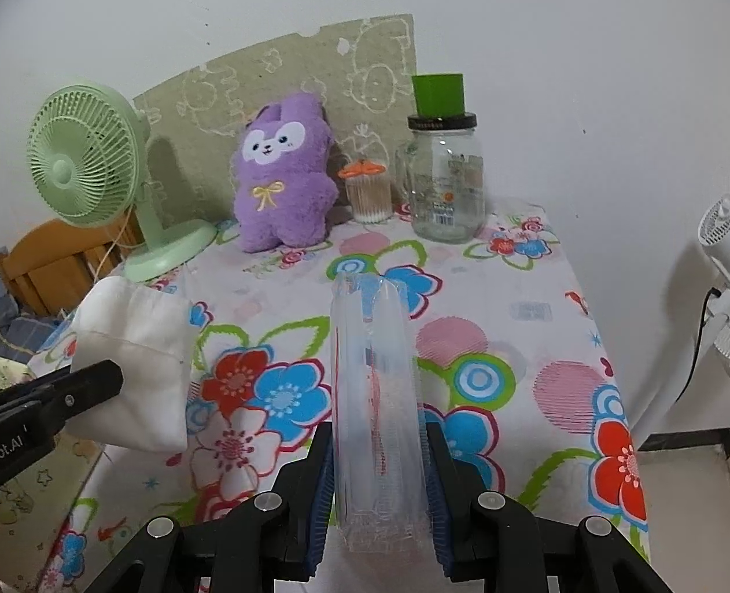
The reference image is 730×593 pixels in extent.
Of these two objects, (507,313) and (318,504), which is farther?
(507,313)

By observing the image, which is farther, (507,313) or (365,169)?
(365,169)

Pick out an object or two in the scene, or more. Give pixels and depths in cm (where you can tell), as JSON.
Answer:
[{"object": "clear plastic packet", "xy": [373, 404]}, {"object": "flowered tablecloth", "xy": [495, 375], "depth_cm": 22.6}]

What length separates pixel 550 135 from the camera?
0.410 metres

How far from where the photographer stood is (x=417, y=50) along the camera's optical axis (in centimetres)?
38.8

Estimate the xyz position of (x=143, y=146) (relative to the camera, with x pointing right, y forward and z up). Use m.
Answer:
(-0.279, 0.361, 0.201)

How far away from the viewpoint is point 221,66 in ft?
1.431

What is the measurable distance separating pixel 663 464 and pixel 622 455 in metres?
1.013

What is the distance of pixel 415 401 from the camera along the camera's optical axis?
112 millimetres

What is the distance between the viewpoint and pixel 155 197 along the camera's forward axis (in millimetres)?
594

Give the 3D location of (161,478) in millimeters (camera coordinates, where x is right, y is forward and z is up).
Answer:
(-141, 190, -118)

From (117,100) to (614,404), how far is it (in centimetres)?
56.9

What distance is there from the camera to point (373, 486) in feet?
0.301

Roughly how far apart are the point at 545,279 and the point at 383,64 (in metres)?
0.346

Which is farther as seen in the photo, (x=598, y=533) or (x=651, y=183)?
(x=651, y=183)

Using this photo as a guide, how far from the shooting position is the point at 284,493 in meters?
0.079

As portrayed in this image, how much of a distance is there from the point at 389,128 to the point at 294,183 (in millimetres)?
163

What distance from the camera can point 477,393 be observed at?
0.709ft
